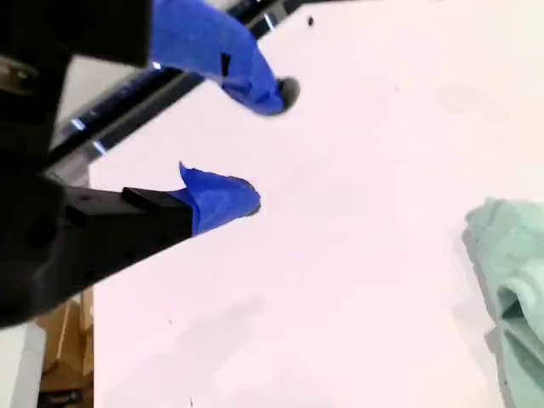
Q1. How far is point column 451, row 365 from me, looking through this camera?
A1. approx. 20.3 centimeters

